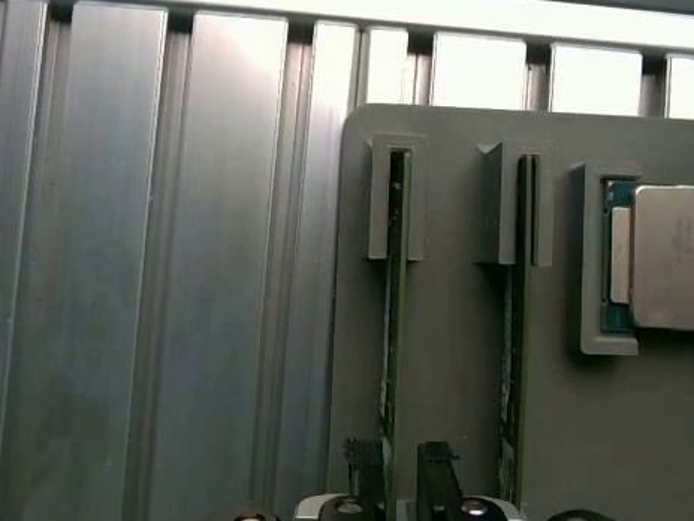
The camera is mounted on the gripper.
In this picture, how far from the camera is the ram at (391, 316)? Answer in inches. Approx. 6.7 in
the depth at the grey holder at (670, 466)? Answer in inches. Approx. 7.2 in
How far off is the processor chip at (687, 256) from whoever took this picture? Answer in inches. Approx. 6.7 in
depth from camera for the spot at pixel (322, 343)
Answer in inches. Approx. 7.6 in
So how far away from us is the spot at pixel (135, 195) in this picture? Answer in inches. Approx. 7.6 in
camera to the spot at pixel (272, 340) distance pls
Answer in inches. Approx. 7.6 in
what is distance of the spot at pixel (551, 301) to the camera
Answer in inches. Approx. 7.1 in
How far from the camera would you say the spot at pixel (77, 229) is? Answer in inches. Approx. 7.7 in
